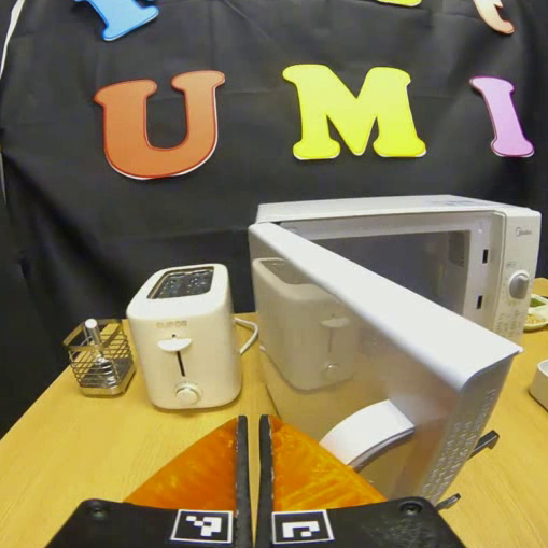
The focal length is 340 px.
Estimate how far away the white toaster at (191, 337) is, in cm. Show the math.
Actual size ≈ 11.8 cm
Endpoints: (135, 348), (234, 330)
Size in the image = sqrt((234 - 135)^2 + (348 - 330)^2) = 101 px
Distance = focal length * actual size / size in the image = 340 * 11.8 / 101 = 39.7 cm
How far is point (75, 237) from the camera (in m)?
0.72
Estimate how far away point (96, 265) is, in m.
0.74
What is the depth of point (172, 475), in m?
0.09
